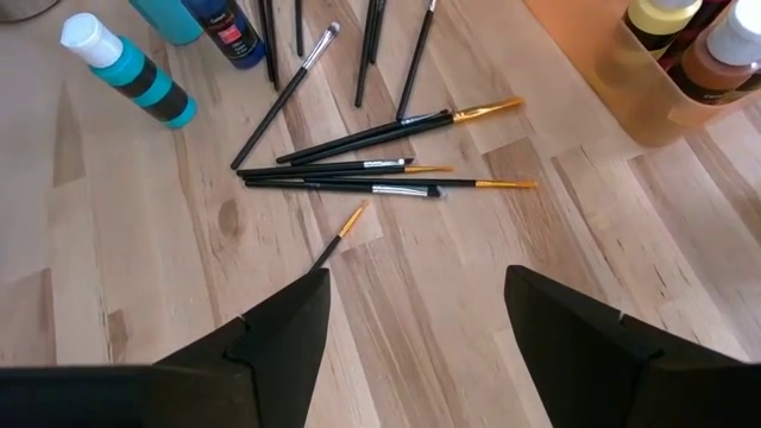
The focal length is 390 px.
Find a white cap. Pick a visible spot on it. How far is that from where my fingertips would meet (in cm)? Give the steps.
Where the fingertips would meet: at (426, 279), depth ≈ 10.9 cm
White cap: at (88, 39), depth ≈ 24.2 cm
Ahead = object depth - fingertip depth = 24.2 - 10.9 = 13.3 cm
Right of the fingertips ≈ -20.1 cm
Down from the fingertips ≈ -12.9 cm
Distance = √(ahead² + right² + down²) = √(13.3² + (-20.1)² + (-12.9)²) = 27.3 cm
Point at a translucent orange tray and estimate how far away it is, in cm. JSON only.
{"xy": [656, 113], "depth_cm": 23.7}
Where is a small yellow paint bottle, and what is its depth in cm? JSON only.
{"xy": [656, 18], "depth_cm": 21.6}
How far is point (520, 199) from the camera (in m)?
0.274
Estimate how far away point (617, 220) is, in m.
0.260
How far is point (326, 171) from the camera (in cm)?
29.7
